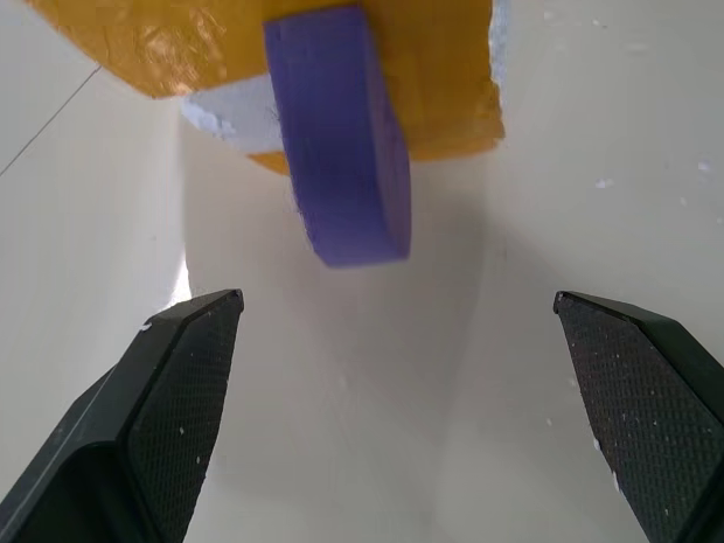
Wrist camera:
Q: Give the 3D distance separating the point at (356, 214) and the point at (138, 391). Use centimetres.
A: about 5.6 cm
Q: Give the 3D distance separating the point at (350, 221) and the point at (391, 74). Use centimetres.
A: about 3.3 cm
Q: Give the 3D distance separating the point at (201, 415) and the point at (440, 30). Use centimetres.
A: about 8.5 cm
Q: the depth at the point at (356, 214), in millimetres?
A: about 101 mm
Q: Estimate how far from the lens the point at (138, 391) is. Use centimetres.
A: about 6.2 cm
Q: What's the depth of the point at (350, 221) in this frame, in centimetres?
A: about 10.3 cm
